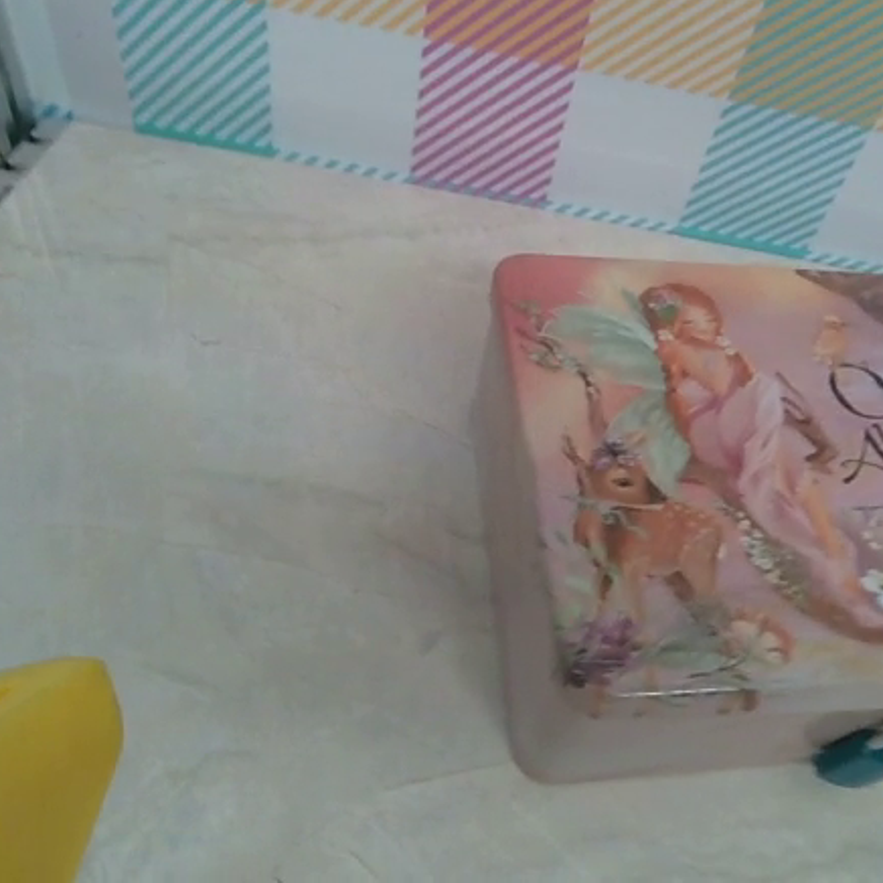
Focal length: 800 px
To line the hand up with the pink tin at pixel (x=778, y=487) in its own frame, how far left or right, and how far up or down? Right 3.4 inches; down 2.6 inches.
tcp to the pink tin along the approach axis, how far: 6.0 inches.
